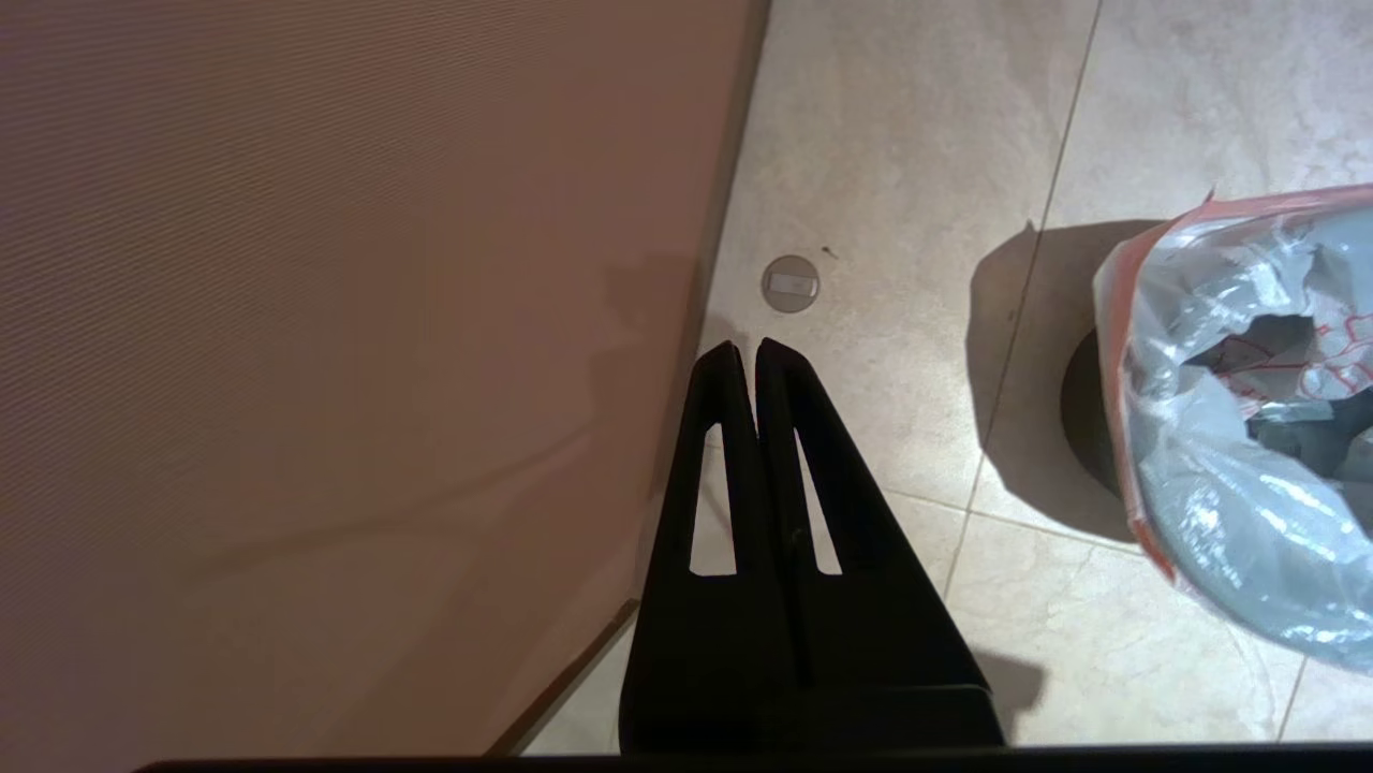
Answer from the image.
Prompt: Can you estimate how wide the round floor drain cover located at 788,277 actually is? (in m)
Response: approximately 0.06 m

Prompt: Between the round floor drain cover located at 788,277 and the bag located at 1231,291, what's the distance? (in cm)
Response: approximately 38 cm

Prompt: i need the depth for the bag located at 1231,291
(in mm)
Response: approximately 401 mm

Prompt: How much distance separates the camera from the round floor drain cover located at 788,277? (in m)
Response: approximately 0.72 m

